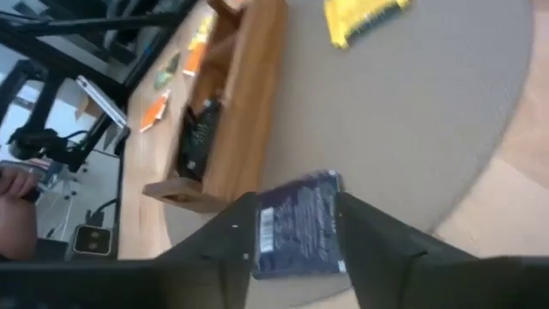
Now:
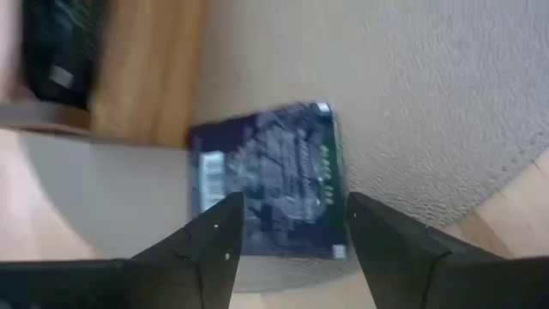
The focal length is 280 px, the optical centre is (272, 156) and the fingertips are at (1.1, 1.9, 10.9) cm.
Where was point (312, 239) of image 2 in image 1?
[324, 260]
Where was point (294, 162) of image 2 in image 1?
[314, 209]
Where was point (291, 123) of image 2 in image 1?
[313, 184]
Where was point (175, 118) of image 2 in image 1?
[247, 188]
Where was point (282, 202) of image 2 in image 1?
[306, 237]
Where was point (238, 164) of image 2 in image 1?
[281, 213]
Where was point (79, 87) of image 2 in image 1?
[198, 171]
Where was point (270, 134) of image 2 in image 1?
[300, 192]
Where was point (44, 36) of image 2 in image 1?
[186, 148]
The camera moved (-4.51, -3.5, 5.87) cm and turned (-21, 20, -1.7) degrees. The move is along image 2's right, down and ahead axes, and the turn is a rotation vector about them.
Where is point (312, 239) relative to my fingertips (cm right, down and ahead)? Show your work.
Same point in image 1: (324, 260)
Lens distortion: small
Without the rotation = (324, 260) rotated by (21, -20, 1.7) degrees = (223, 152)
Disparity in x = 223 - 312 = -89 px
Pixels from centre = 223 - 272 = -49 px
Depth = (focal length * move right - pixels from centre * move ahead) / disparity = (280 * (-4.51) - (-49) * 5.87) / (-89) = (-1262.8 - (-287.63)) / (-89) = -975.17 / (-89) = 11.0 cm
Right of the camera = (x - centre x) * depth / focal length = (312 - 272) * 11.0 / 280 = 1.6 cm
Down from the camera = (y - centre y) * depth / focal length = (239 - 156) * 11.0 / 280 = 3.3 cm
From the fingertips = (right, down, depth) - fingertips = (1.6, 3.3, 11.0) - (1.1, 1.9, 10.9) = (0.5, 1.4, 0.1) cm
Between the fingers? maybe
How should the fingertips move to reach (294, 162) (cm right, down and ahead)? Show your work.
Same point in image 1: (314, 209)
Lens distortion: small
Without the rotation = (314, 209) rotated by (21, -20, 1.7) degrees = (214, 104)
Disparity in x = 214 - 294 = -80 px
Pixels from centre = 214 - 272 = -58 px
Depth = (focal length * move right - pixels from centre * move ahead) / disparity = (280 * (-4.51) - (-58) * 5.87) / (-80) = (-1262.8 - (-340.46)) / (-80) = -922.34 / (-80) = 11.5 cm
Right of the camera = (x - centre x) * depth / focal length = (294 - 272) * 11.5 / 280 = 0.9 cm
Down from the camera = (y - centre y) * depth / focal length = (162 - 156) * 11.5 / 280 = 0.2 cm
From the fingertips = (right, down, depth) - fingertips = (0.9, 0.2, 11.5) - (1.1, 1.9, 10.9) = (-0.2, -1.7, 0.6) cm
Between the fingers? maybe
